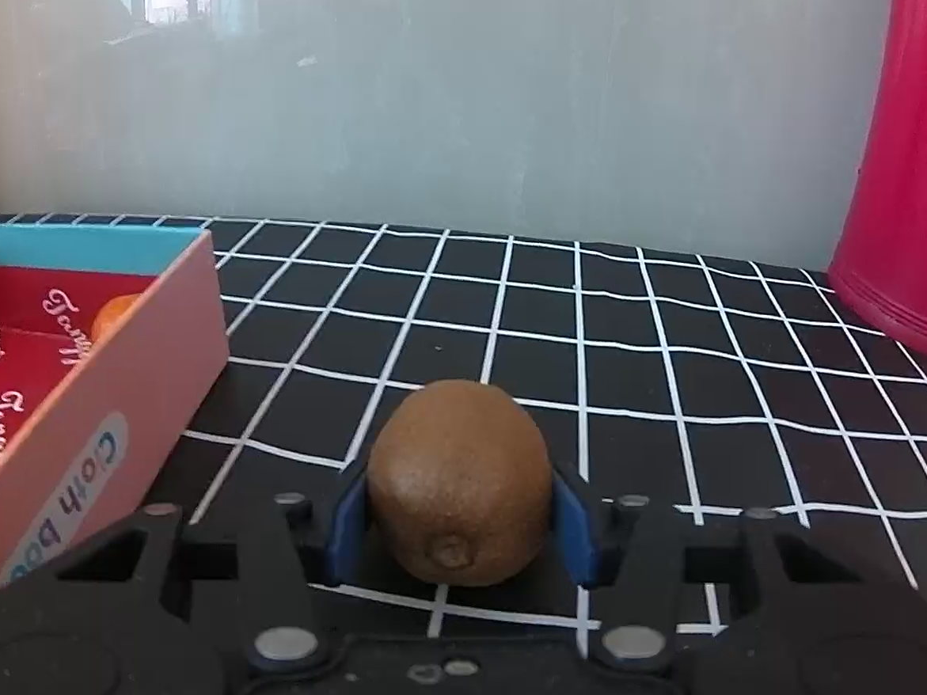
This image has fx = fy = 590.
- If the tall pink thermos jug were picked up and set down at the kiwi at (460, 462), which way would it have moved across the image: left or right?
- Left
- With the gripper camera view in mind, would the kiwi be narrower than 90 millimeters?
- Yes
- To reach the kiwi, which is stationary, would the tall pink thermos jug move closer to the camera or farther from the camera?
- Closer
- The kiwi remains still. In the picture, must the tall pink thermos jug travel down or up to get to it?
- Down
